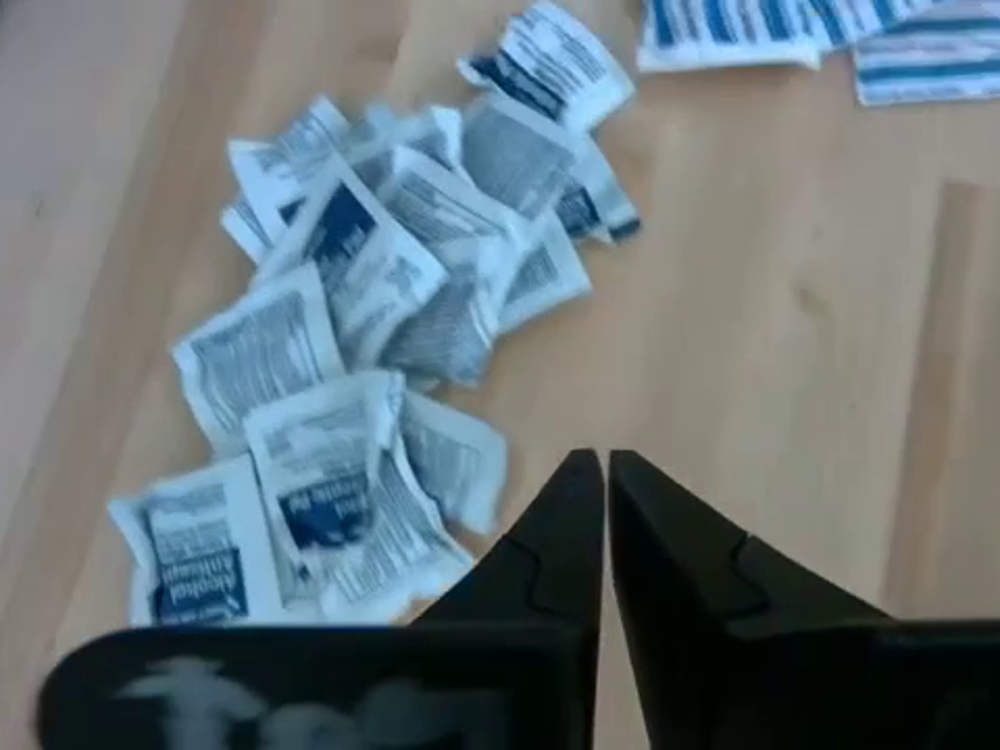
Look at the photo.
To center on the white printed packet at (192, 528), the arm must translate left.
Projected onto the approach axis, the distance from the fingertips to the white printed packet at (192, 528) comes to 6.0 centimetres.
